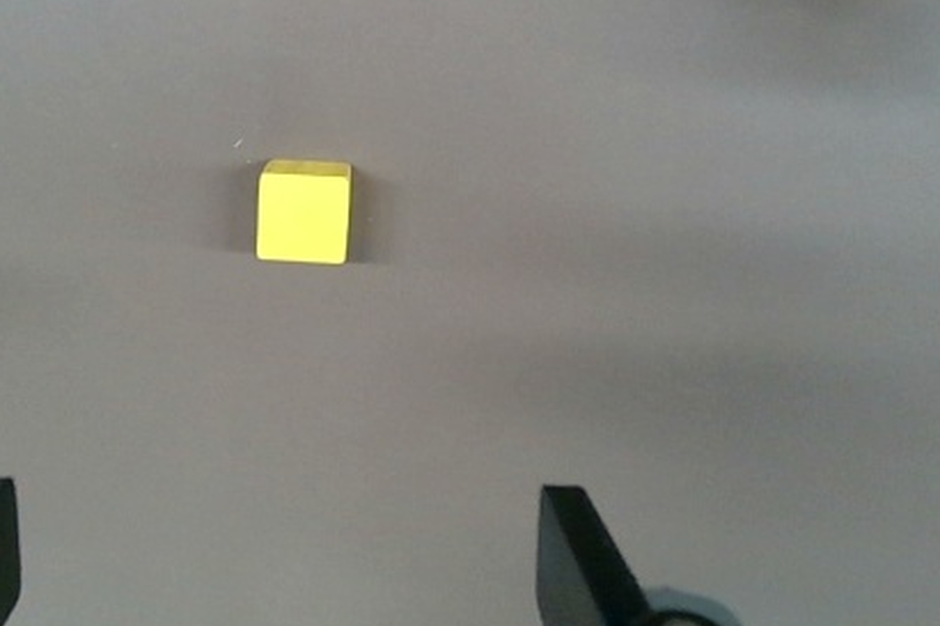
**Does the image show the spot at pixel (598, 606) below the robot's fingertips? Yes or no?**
Yes.

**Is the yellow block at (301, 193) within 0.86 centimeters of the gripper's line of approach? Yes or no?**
no

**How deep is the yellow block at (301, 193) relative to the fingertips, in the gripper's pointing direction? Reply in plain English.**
The approach depth from the fingertips to the yellow block at (301, 193) is about 12.8 inches.

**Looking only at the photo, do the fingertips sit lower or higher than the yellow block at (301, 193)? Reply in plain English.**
In the photo, the fingertips appear lower than the yellow block at (301, 193).

